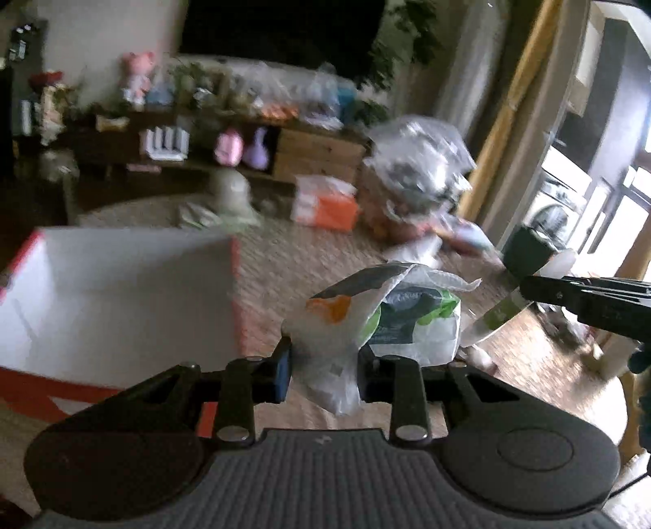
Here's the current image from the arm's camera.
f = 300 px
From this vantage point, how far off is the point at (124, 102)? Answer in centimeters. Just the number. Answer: 140.8
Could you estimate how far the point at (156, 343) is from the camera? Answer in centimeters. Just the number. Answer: 31.8
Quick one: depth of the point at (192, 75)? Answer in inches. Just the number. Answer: 58.4
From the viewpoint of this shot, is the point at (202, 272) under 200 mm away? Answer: No.
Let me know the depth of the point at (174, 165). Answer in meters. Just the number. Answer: 1.637
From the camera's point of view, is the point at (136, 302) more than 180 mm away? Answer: Yes.
